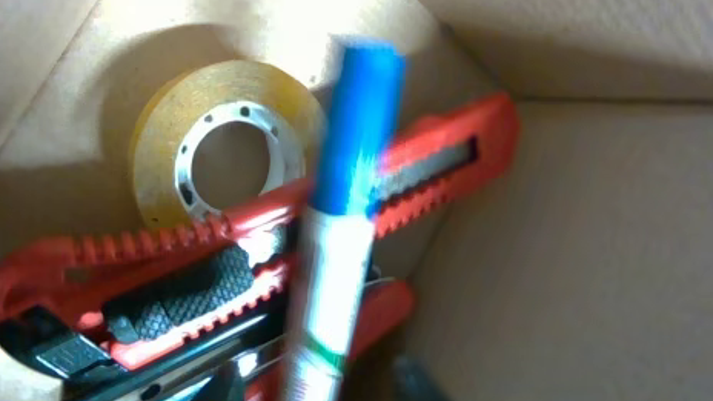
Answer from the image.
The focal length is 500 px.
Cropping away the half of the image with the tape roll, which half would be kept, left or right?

Right

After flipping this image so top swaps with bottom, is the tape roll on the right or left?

Left

